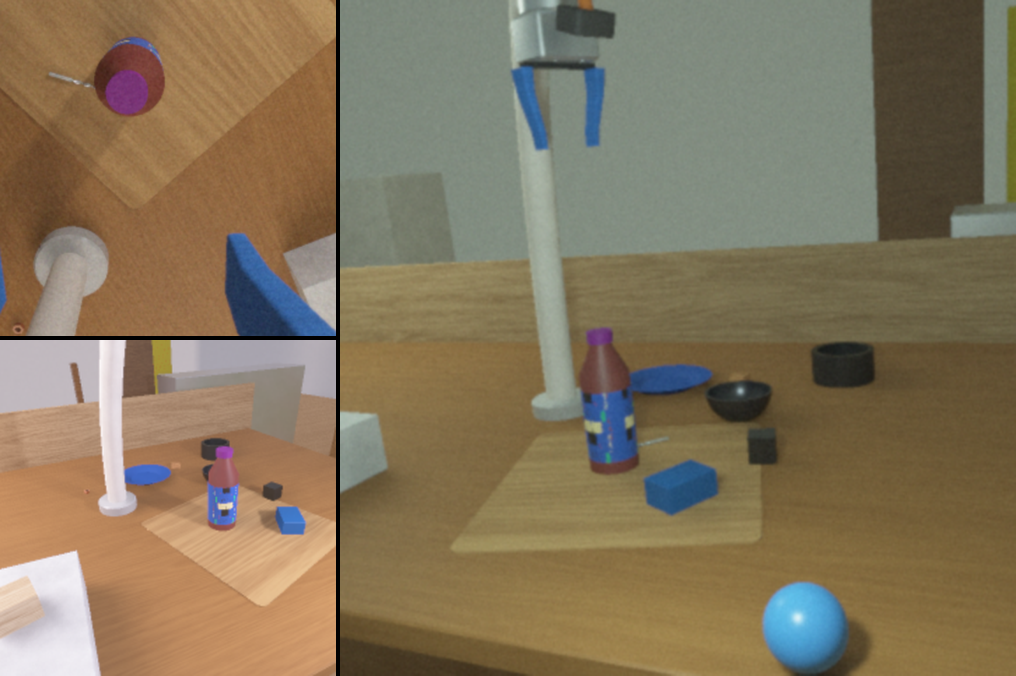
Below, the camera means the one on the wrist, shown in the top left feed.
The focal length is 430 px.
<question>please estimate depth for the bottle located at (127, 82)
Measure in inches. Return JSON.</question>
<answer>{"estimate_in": 11.8}</answer>
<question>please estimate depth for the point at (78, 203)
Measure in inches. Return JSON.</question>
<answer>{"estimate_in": 20.1}</answer>
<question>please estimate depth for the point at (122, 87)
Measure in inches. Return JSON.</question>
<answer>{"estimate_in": 11.8}</answer>
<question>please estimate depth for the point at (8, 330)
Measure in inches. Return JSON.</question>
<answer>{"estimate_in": 22.6}</answer>
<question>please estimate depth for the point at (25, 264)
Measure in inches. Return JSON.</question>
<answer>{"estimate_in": 21.2}</answer>
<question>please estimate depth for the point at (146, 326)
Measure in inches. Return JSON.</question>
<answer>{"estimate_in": 22.9}</answer>
